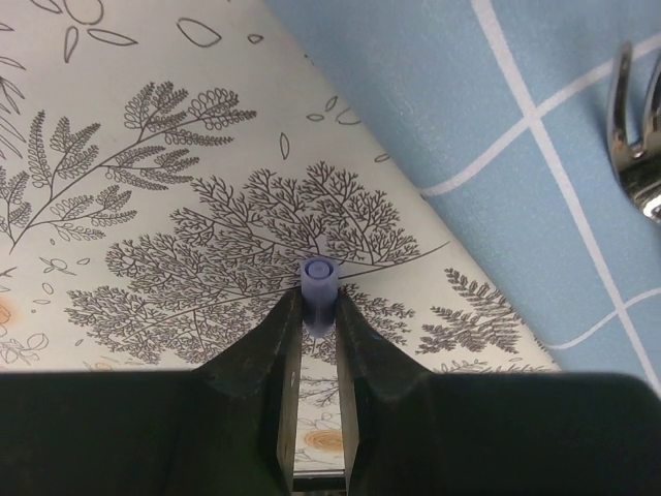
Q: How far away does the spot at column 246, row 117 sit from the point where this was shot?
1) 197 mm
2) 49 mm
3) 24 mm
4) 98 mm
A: 4
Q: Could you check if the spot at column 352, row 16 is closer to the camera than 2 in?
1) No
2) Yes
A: 1
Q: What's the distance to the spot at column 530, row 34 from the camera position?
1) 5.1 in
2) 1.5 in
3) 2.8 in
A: 3
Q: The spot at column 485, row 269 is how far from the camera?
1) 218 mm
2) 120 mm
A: 2
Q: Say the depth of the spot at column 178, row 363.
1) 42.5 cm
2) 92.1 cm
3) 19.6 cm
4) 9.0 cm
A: 3
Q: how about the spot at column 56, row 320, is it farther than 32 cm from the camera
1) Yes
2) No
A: 2
